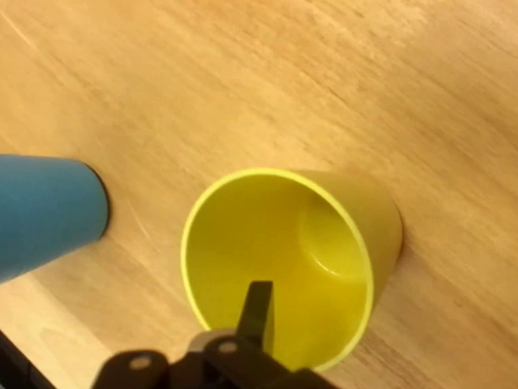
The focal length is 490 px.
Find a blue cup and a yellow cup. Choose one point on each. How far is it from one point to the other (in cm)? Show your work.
Blue cup: at (41, 193), depth ~ 26.2 cm
Yellow cup: at (298, 229), depth ~ 25.5 cm
Offset across the image ~ 13.8 cm
Depth offset = 26.2 - 25.5 = 0.7 cm
Distance = sqrt(offset across the image**2 + depth offset**2) = sqrt(13.8**2 + 0.7**2) = 13.8 cm
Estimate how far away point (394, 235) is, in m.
0.214
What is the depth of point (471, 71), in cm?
20.9
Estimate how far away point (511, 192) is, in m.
0.212
